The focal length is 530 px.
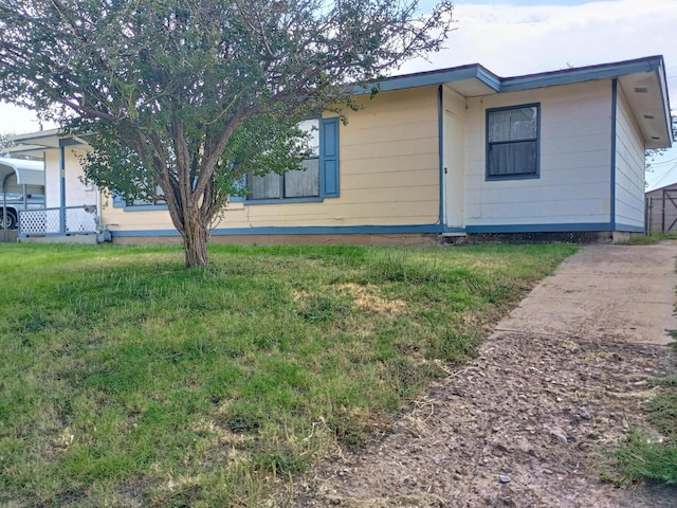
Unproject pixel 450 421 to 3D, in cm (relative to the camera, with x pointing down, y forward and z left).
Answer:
(90, 286, -60)

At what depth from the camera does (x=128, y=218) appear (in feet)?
44.0

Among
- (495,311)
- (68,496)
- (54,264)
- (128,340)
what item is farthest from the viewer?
(54,264)

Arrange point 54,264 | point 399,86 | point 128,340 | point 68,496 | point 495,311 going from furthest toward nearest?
point 399,86
point 54,264
point 495,311
point 128,340
point 68,496

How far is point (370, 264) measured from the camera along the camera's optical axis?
6.07 metres

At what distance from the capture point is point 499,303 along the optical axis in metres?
4.86

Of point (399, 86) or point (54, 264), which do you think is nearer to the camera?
point (54, 264)

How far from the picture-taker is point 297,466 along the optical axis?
2.37 metres

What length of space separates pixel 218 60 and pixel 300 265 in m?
2.59

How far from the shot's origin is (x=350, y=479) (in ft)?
7.65

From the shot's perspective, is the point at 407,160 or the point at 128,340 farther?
the point at 407,160

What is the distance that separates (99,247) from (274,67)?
26.7 feet

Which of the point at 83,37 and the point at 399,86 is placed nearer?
the point at 83,37

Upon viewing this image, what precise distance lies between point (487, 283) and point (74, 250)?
8.01 meters

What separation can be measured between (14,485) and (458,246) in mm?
8331

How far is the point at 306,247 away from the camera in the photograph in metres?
8.53

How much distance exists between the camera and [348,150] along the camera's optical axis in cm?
1041

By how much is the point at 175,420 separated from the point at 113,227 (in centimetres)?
1215

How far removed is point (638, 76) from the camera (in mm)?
9094

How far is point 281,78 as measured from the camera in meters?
5.10

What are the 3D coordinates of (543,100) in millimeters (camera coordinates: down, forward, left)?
(-2789, 9688, -3709)

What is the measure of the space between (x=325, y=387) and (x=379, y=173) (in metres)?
7.50

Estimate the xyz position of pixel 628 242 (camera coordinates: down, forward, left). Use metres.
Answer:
(-0.21, 10.29, -5.59)
